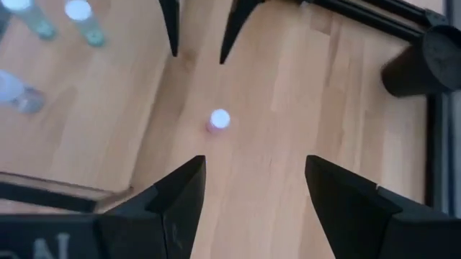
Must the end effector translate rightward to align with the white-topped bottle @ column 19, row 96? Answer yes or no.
no
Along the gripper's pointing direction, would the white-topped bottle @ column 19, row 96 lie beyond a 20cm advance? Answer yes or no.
no
